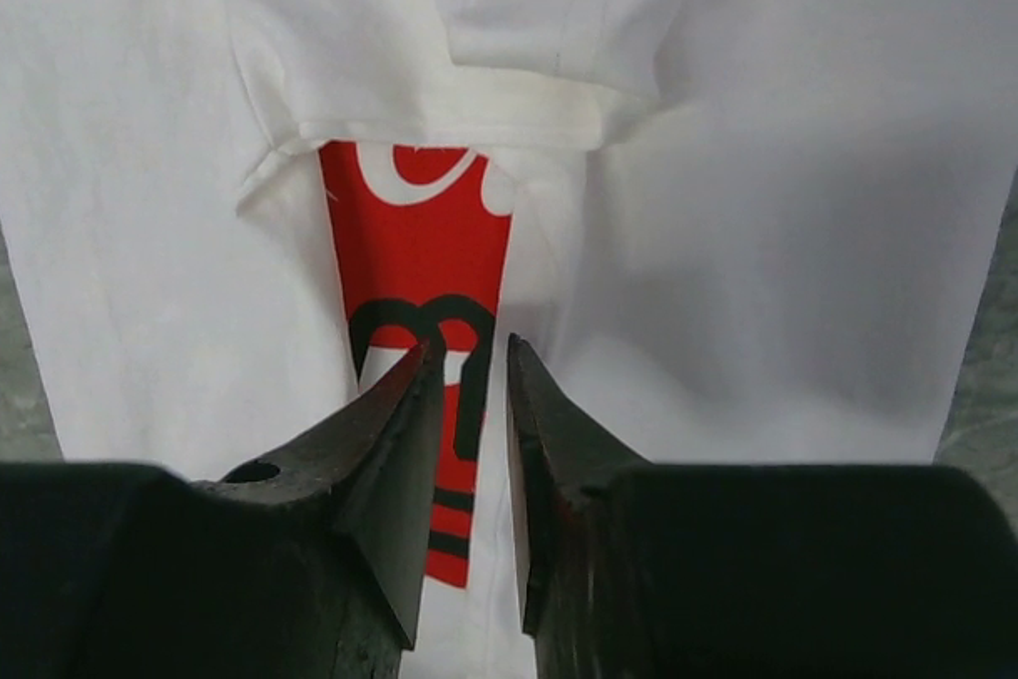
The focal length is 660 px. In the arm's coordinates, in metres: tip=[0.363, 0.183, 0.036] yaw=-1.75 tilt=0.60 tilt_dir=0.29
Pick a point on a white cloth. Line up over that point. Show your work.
White cloth: at (748, 278)
Going straight down, the gripper lands at: (501, 318)
Error right in the picture ≈ 0.058 m
Error up in the picture ≈ 0.018 m
Picture right, in the arm's axes = (cos(yaw), sin(yaw)) = (cos(-1.75), sin(-1.75)) = (-0.178, -0.984)
Picture up, in the arm's axes = (-sin(yaw), cos(yaw)) = (0.984, -0.178)
Move = error right × picture right + error up × picture up = 0.058 × (-0.178, -0.984) + 0.018 × (0.984, -0.178) = (0.007, -0.060) m
Target = tip + move = (0.363, 0.183) + (0.007, -0.060) = (0.370, 0.123) m
Length of the move = √(0.007² + (-0.060)²) = 0.060 m
Lined up before the move (within 0.02 m)? 0.060 ≥ 0.02, so no
